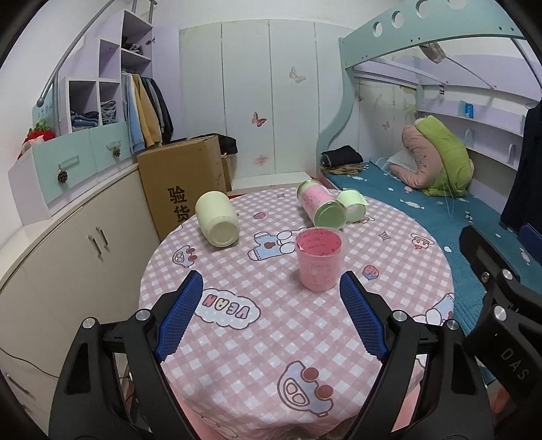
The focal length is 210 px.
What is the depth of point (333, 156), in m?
1.546
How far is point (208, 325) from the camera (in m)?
0.227
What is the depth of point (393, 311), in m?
0.071
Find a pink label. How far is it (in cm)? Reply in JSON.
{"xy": [315, 196], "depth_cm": 39.4}
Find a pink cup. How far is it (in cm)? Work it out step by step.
Pixel: (320, 248)
Edge pixels: (312, 290), (324, 228)
Size in the image = √((324 - 312)² + (290 - 228)²) = 63 px
True size ≈ 8.7 cm
Depth = focal length × true size / size in the image = 210 × 8.7 / 63 = 29.0 cm
